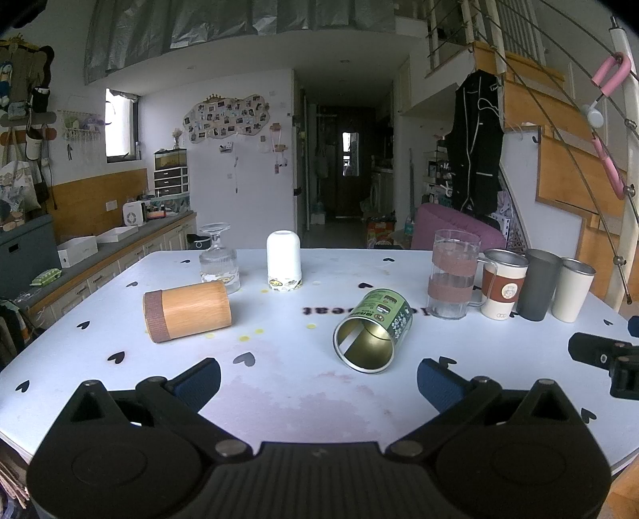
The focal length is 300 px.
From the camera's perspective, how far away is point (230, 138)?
2.497 m

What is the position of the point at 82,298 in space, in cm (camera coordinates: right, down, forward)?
(-129.4, 3.6, 126.1)

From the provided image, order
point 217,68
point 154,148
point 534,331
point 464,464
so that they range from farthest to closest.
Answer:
point 154,148
point 217,68
point 534,331
point 464,464

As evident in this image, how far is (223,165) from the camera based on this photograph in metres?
2.607

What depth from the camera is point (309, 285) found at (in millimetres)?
547

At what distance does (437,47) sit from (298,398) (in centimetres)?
192.9

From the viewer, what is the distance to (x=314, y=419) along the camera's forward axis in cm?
26.5

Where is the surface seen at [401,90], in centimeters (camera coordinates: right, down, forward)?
(73.5, -179.0, 214.5)

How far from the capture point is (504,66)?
2.362ft

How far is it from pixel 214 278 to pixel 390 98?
3.275 metres

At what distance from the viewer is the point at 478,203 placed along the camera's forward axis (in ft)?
3.488

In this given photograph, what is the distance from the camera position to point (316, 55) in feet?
6.164

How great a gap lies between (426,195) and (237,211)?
1771 millimetres

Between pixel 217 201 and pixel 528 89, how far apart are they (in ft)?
8.960

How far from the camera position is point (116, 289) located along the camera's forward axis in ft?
1.754

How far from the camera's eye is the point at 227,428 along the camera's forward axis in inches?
9.86

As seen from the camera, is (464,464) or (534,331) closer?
(464,464)

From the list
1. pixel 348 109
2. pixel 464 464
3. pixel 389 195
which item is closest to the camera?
pixel 464 464

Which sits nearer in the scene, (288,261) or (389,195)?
(288,261)

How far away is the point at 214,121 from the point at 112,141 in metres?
1.033

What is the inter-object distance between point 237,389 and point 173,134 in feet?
10.043

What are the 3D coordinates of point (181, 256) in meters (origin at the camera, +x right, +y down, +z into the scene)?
(-0.358, -0.090, 0.718)
